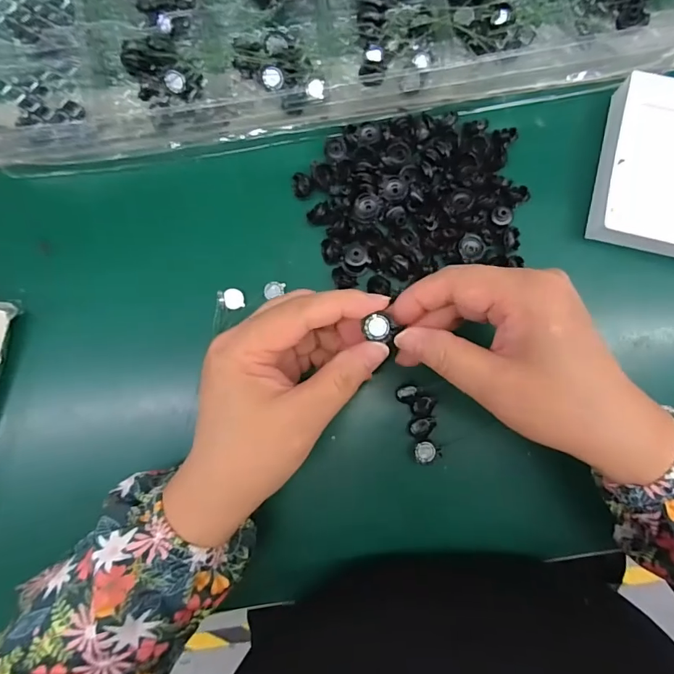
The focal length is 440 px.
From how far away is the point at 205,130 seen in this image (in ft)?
1.014

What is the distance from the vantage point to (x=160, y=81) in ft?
0.928

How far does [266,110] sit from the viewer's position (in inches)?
11.77

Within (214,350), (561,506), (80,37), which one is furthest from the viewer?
(80,37)

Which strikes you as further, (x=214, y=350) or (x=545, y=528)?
(x=545, y=528)

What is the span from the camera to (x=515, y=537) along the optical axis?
274 millimetres

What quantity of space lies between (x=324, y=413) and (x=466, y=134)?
0.204 m

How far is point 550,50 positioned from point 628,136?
3.50 inches

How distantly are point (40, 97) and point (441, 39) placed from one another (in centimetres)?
24.9

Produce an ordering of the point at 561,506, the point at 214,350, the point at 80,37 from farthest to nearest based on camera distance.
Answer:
the point at 80,37, the point at 561,506, the point at 214,350

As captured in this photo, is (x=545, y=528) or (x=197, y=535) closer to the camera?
(x=197, y=535)

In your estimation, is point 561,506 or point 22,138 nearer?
point 561,506

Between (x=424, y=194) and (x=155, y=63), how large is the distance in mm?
179

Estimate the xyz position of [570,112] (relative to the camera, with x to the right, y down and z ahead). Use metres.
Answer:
(0.154, -0.146, 0.273)

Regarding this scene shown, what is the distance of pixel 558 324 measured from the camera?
0.169 meters

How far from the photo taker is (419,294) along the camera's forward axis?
20.8 centimetres

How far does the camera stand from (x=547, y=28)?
0.868ft

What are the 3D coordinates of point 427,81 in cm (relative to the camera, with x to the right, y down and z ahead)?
(6.1, -16.4, 28.1)

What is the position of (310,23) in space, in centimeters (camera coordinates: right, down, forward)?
(-1.3, -19.5, 28.0)

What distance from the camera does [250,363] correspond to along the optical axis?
0.655 ft

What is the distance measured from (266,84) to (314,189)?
0.212 feet

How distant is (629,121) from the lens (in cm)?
29.4
